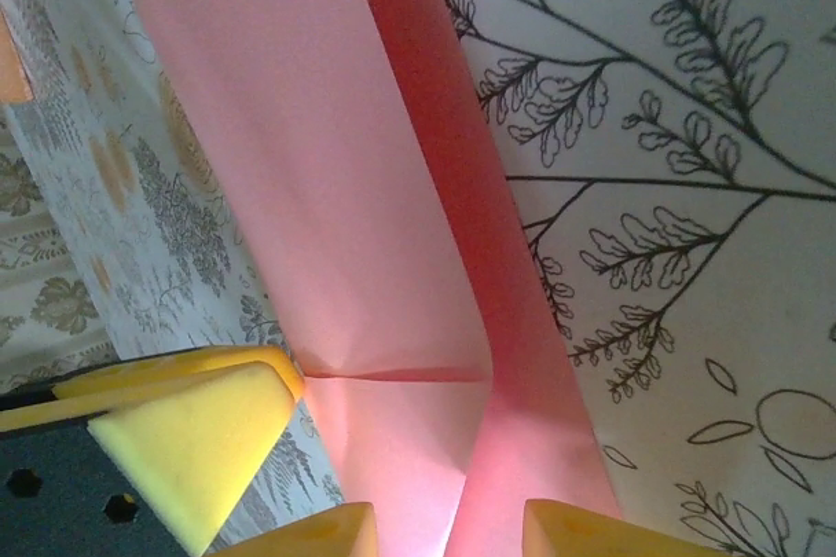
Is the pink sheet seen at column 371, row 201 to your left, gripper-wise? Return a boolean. True
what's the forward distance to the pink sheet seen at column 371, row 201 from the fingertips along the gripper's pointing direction Around 0.031 m forward.
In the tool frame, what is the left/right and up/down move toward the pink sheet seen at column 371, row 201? You'd move 0.014 m left and 0.049 m up.
